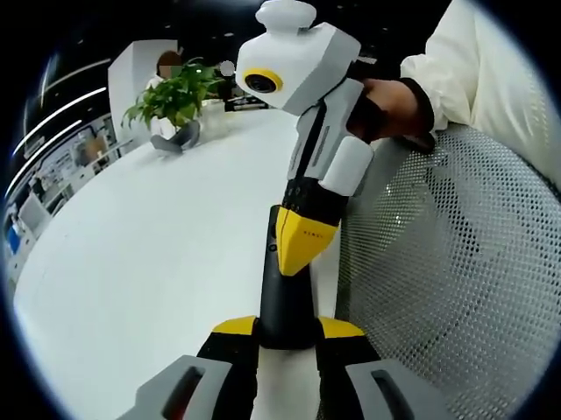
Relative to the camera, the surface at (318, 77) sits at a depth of 8.4 cm.
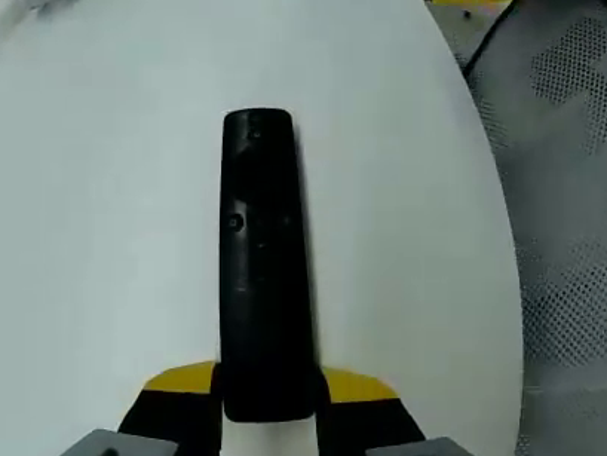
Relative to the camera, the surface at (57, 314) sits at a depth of 12.6 cm.
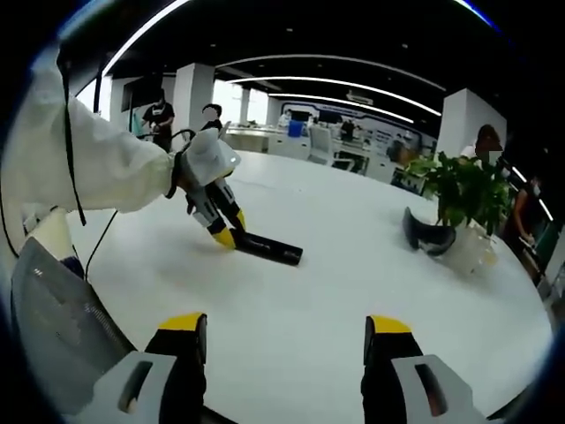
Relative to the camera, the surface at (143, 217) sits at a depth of 38.5 cm.
